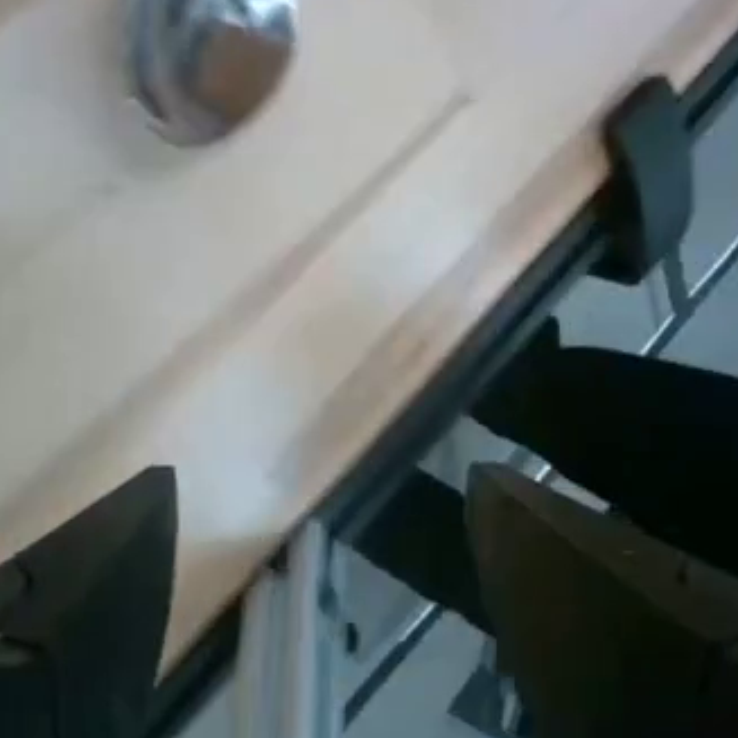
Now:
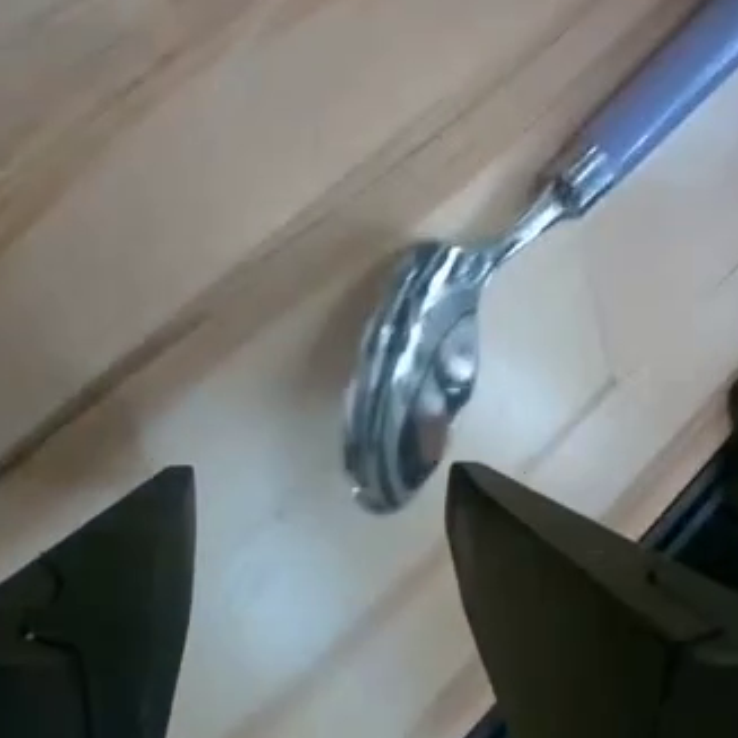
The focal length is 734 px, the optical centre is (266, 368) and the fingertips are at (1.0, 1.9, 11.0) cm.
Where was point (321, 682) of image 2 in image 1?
[186, 376]
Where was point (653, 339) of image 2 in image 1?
[508, 56]
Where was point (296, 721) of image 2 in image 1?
[165, 417]
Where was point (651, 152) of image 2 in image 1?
out of view
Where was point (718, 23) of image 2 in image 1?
out of view
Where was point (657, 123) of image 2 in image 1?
out of view
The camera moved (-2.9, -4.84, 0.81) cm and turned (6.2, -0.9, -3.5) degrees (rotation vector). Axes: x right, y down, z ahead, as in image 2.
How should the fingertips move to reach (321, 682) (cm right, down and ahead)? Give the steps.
Match in image 1: (186, 376)
Lens distortion: small
Without the rotation = (186, 376) rotated by (-6.2, 0.9, 3.5) degrees = (194, 451)
Shift in y = 451 - 682 = -231 px
Pixels from centre = 451 - 368 = 83 px
Depth = (focal length × move down - pixels from centre × move ahead) / shift = (734 × (-4.84) - 83 × 0.81) / (-231) = (-3552.56 - 67.23) / (-231) = -3619.79 / (-231) = 15.7 cm
Right of the camera = (x - centre x) × depth / focal length = (321 - 266) × 15.7 / 734 = 1.2 cm
Down from the camera = (y - centre y) × depth / focal length = (682 - 368) × 15.7 / 734 = 6.7 cm
From the fingertips = (right, down, depth) - fingertips = (1.2, 6.7, 15.7) - (1.0, 1.9, 11.0) = (0.2, 4.8, 4.7) cm
Would closing now pinch that exact spot? no
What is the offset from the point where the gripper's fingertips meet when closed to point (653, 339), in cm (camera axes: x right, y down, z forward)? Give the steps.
Match in image 1: (508, 56)
Lens distortion: small
Without the rotation = (508, 56) rotated by (-6.2, 0.9, 3.5) degrees = (527, 159)
Shift in y = 159 - 339 = -180 px
Pixels from centre = 159 - 368 = -209 px
Depth = (focal length × move down - pixels from centre × move ahead) / shift = (734 × (-4.84) - (-209) × 0.81) / (-180) = (-3552.56 - (-169.29)) / (-180) = -3383.27 / (-180) = 18.8 cm
Right of the camera = (x - centre x) × depth / focal length = (653 - 266) × 18.8 / 734 = 9.9 cm
Down from the camera = (y - centre y) × depth / focal length = (339 - 368) × 18.8 / 734 = -0.7 cm
From the fingertips = (right, down, depth) - fingertips = (9.9, -0.7, 18.8) - (1.0, 1.9, 11.0) = (8.9, -2.6, 7.8) cm
Would closing now pinch that exact spot? no
